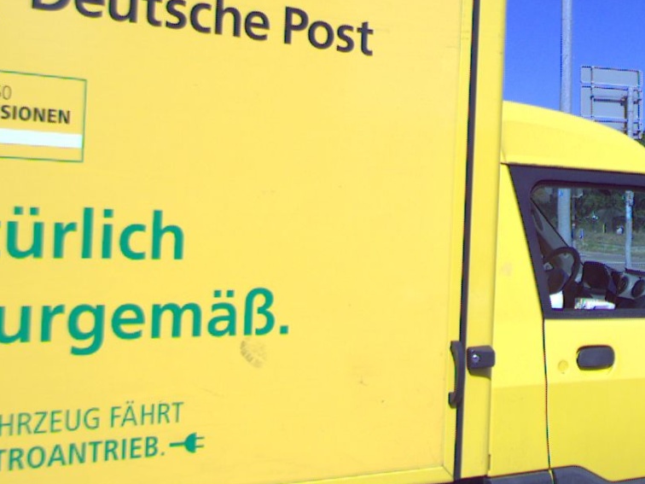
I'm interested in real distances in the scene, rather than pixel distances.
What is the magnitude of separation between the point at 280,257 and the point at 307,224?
11 cm

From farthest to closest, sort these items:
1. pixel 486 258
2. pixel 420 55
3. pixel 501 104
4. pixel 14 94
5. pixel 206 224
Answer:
pixel 501 104
pixel 486 258
pixel 420 55
pixel 206 224
pixel 14 94

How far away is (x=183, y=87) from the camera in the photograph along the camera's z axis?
229cm

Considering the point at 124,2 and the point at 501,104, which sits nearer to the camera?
the point at 124,2

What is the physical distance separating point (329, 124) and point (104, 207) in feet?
1.96

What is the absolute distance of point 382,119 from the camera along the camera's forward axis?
2.33 meters

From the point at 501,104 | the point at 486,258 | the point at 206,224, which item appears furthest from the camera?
the point at 501,104

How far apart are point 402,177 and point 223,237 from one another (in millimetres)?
513

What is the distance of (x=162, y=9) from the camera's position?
2.45 metres

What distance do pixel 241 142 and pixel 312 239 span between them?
303 mm

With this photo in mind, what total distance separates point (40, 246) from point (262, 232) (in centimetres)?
50

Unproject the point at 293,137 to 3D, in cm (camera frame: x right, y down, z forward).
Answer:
(-7, -26, 226)

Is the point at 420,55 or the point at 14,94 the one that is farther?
the point at 420,55

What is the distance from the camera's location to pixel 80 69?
2100mm

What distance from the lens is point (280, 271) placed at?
2234mm

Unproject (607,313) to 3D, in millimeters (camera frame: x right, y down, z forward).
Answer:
(1263, 312, 3591)

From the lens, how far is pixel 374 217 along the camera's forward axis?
2.33m

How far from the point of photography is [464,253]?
2409 millimetres

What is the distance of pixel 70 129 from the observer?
6.90ft

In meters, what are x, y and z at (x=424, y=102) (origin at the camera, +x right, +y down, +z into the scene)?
(0.29, -0.38, 2.35)

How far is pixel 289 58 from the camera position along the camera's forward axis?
2249 millimetres

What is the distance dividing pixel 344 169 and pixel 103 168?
0.60 metres

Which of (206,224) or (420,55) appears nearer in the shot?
(206,224)
